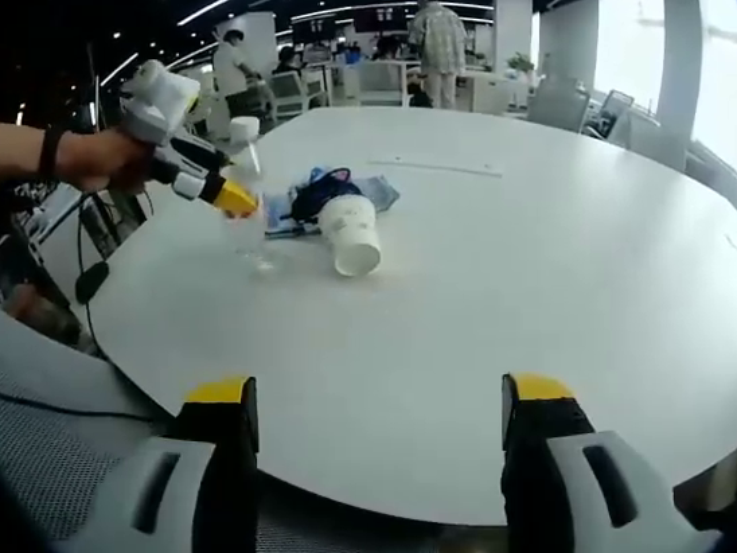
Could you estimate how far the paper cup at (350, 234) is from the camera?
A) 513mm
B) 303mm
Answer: B
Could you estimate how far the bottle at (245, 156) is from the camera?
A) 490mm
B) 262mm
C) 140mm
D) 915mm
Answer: B
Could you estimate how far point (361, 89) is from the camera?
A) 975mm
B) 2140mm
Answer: B
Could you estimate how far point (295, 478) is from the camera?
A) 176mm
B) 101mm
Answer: A
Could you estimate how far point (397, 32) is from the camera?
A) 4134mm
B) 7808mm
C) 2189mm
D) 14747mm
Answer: C
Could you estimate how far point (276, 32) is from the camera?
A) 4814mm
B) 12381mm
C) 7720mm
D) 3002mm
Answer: D
